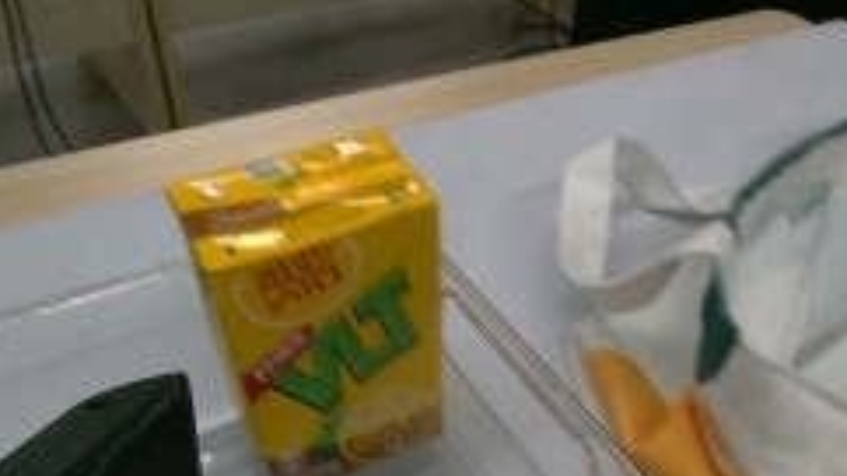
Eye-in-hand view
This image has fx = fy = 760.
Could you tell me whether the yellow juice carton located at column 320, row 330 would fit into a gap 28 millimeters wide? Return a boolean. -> False
